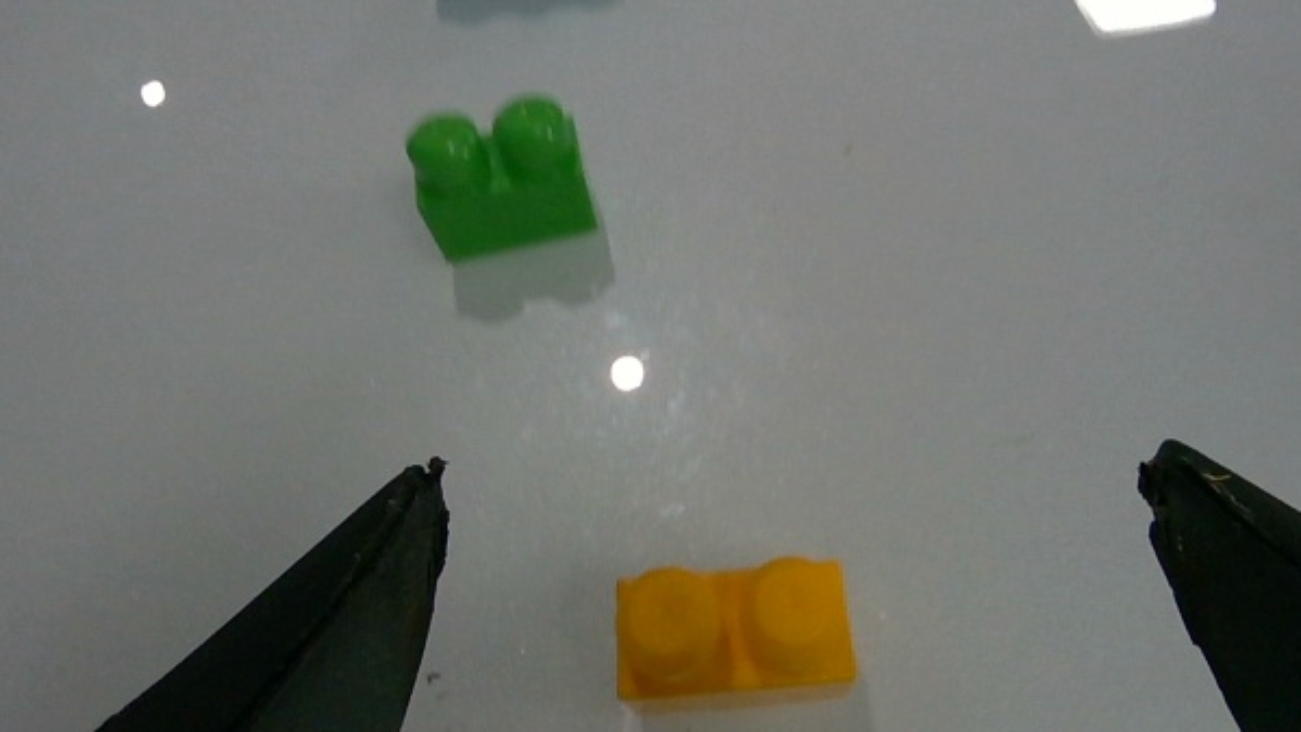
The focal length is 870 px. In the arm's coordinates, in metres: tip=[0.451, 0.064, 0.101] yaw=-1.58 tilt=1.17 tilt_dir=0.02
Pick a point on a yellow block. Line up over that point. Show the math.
Yellow block: at (737, 626)
Where the gripper would land: (750, 701)
Error right in the image ≈ -0.003 m
Error up in the image ≈ 0.015 m
Image right, in the arm's axes = (cos(yaw), sin(yaw)) = (cos(-1.58), sin(-1.58)) = (-0.009, -1.000)
Image up, in the arm's axes = (-sin(yaw), cos(yaw)) = (1.000, -0.009)
Move = error right × image right + error up × image up = -0.003 × (-0.009, -1.000) + 0.015 × (1.000, -0.009) = (0.015, 0.003) m
Goal = tip + move = (0.451, 0.064) + (0.015, 0.003) = (0.466, 0.067) m
Length of the move = √(0.015² + 0.003²) = 0.015 m
Lined up before the move (within 0.02 m)? 0.015 < 0.02, so yes
